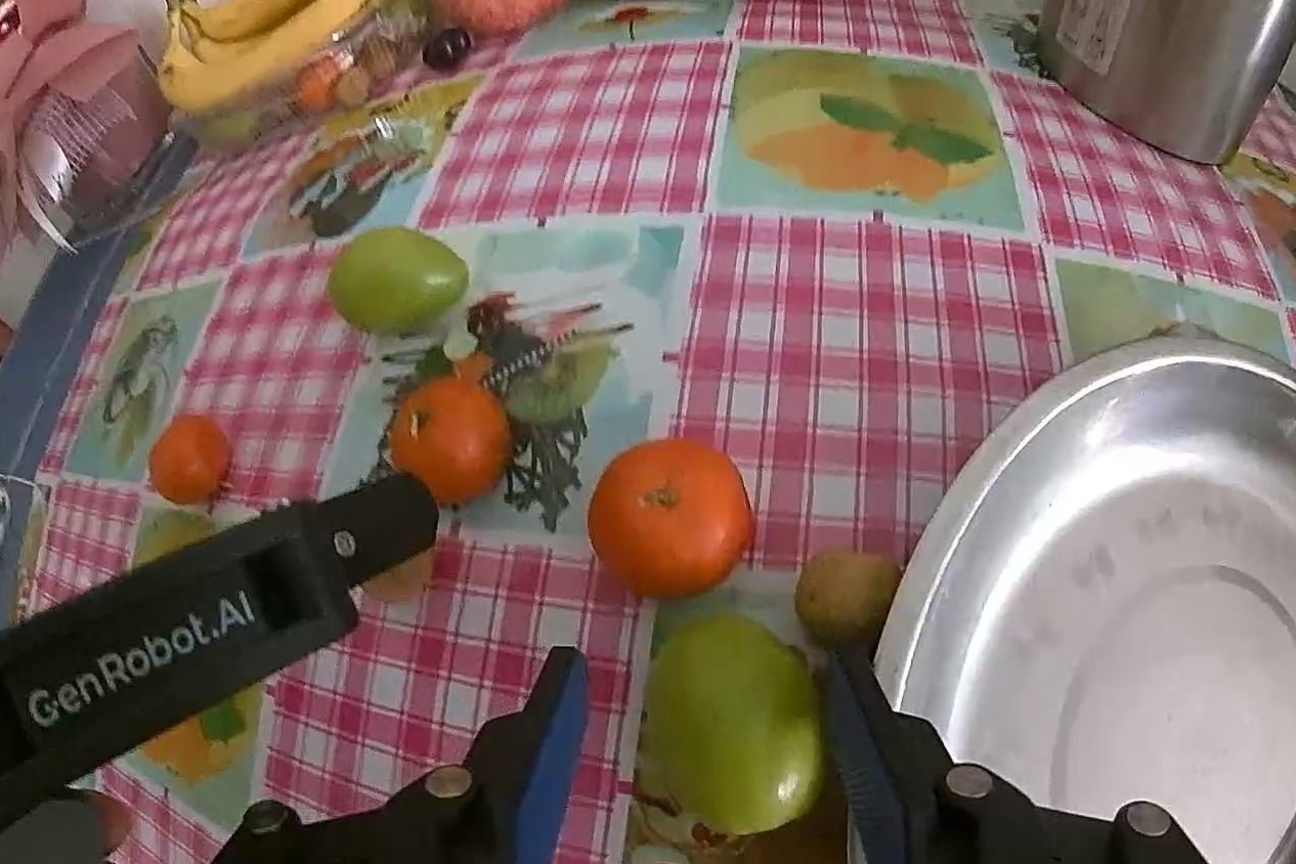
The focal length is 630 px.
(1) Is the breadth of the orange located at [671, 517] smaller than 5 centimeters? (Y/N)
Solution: Y.
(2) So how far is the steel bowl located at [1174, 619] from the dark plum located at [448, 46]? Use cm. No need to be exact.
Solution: 41 centimeters.
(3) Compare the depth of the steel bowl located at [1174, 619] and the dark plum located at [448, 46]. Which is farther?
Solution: The dark plum.
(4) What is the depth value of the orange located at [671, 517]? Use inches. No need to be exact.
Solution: 5 inches.
